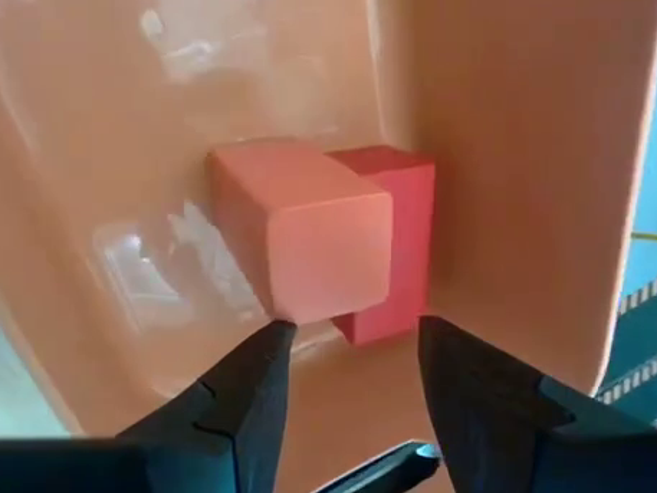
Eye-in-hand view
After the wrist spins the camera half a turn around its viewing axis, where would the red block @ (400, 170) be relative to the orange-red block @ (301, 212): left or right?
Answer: left
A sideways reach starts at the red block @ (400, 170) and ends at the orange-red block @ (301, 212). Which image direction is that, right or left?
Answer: left
